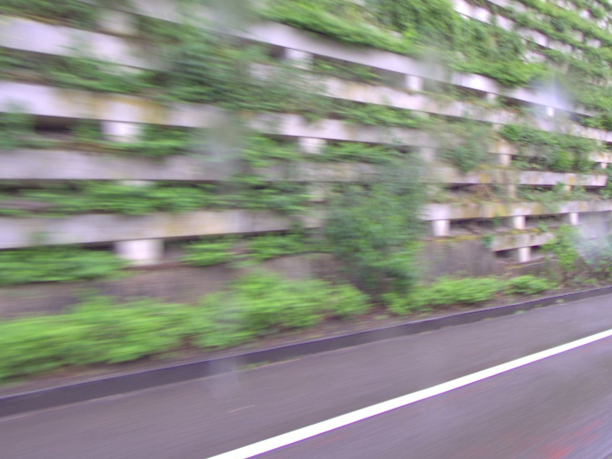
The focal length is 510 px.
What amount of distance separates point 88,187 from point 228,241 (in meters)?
1.47

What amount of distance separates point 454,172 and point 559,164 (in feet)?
11.9

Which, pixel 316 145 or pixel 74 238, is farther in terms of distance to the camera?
pixel 316 145

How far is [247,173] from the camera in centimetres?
594

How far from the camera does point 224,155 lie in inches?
224

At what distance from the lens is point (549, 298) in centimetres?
740

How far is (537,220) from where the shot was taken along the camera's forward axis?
10.3 meters

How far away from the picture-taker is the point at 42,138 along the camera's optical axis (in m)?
4.78

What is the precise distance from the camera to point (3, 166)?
15.1 ft

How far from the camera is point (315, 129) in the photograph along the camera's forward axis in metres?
6.80

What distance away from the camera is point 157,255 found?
5455 millimetres

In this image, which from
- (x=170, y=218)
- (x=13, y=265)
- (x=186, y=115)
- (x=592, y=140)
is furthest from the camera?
(x=592, y=140)

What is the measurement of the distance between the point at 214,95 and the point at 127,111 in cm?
101

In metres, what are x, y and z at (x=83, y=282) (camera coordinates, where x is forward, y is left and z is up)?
(4.74, 1.99, -0.46)

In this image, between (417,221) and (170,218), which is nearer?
(170,218)

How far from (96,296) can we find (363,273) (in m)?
3.02

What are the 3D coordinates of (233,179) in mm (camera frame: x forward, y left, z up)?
(5912, 833, 555)

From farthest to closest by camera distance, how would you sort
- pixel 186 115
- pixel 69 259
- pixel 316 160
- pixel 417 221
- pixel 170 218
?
pixel 417 221
pixel 316 160
pixel 186 115
pixel 170 218
pixel 69 259

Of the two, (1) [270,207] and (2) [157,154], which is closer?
(2) [157,154]

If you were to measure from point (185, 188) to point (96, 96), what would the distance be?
1.23 meters

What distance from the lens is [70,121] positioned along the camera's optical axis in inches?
203

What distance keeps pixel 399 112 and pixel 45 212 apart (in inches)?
217

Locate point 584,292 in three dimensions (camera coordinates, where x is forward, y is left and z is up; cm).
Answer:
(806, -460, -100)
